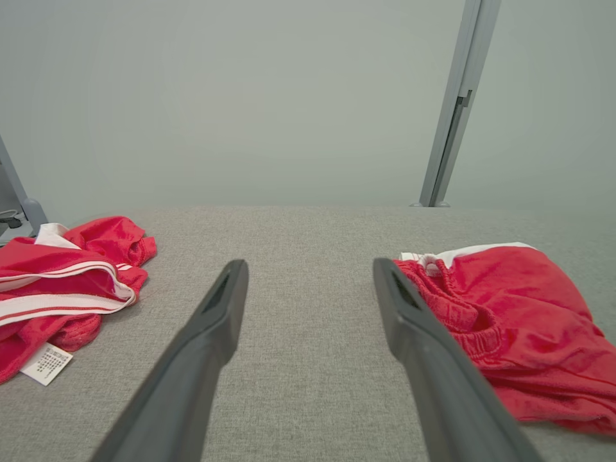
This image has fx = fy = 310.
What's the camera's distance to the point at (x=352, y=369)?
Approximately 22.7 cm
Do you think the point at (x=183, y=286) or the point at (x=526, y=203) is closer to the camera?
The point at (x=183, y=286)
How far is the point at (x=233, y=215) from me, looking through this camera?
Approximately 45.4 cm
For this image, is the camera closer to the point at (x=274, y=173) or not, when compared with the point at (x=125, y=333)? Answer yes or no.
No
Does the point at (x=597, y=341) sit beyond the 50 cm mark from the camera? Answer yes or no.
No
Please estimate how far the point at (x=233, y=215) lies from the point at (x=352, y=369).
Approximately 29.4 cm
